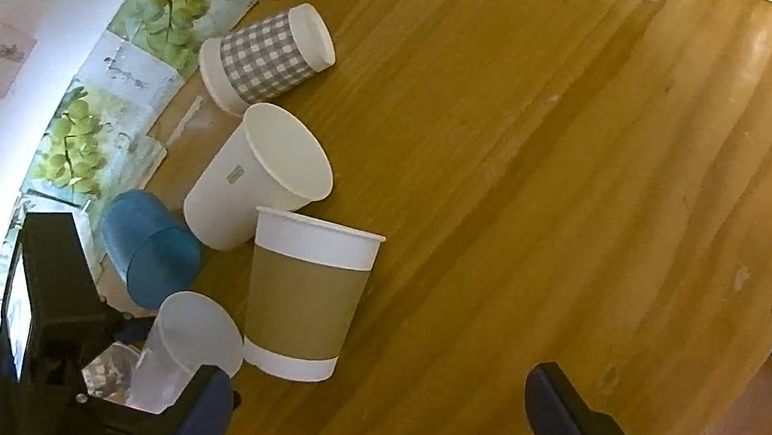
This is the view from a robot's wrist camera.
Question: Which side of the brown-sleeved paper cup at <311, 265> needs a block so the blue cup at <154, 252> can't slide sideways into it, left or right, from the camera's view?
Answer: Left.

Question: Suppose an object were set at the exact midpoint of the blue cup at <154, 252> and the brown-sleeved paper cup at <311, 265>. Would it show up left of the blue cup at <154, 252> in the image?
Answer: No.

